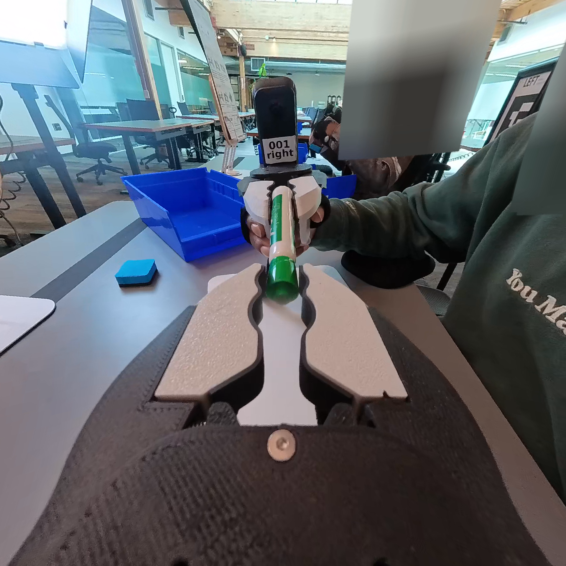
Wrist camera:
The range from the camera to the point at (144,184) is 57.1 cm.
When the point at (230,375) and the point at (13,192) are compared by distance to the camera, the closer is the point at (230,375).
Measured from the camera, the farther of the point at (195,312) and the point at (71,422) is the point at (71,422).
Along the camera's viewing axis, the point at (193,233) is 54.9 cm out.
